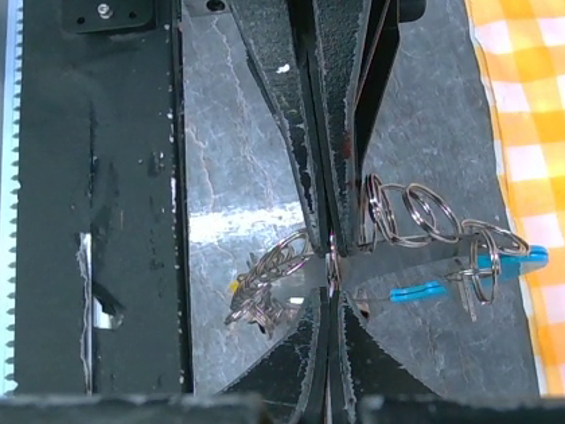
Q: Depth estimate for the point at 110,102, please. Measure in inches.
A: Roughly 16.2 inches from the viewpoint.
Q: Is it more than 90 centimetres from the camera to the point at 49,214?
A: Nope.
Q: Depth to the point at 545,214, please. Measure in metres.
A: Estimated at 0.345 metres.
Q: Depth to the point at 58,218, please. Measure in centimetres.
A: About 39.2 centimetres from the camera.
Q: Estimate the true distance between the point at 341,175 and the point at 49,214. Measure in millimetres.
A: ~316 millimetres
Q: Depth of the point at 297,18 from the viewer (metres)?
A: The point at 297,18 sits about 0.125 metres away.
